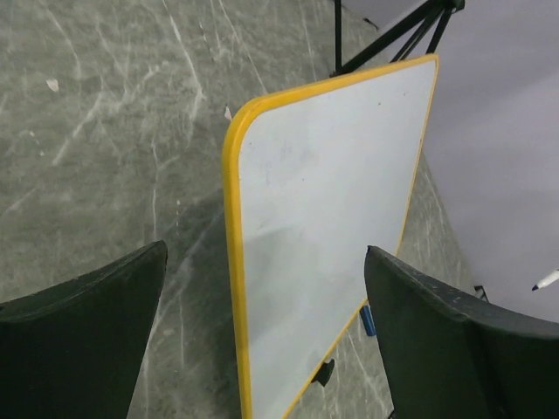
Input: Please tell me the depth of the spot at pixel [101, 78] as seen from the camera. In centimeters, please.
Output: around 29.9 cm
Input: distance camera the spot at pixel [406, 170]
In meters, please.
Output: around 0.407 m
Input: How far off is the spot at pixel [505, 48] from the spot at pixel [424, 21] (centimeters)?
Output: around 43.5 cm
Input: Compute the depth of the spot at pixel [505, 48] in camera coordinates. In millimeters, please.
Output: around 730 mm
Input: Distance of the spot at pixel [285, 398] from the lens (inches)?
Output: around 11.3 in
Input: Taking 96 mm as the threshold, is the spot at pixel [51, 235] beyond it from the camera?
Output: yep
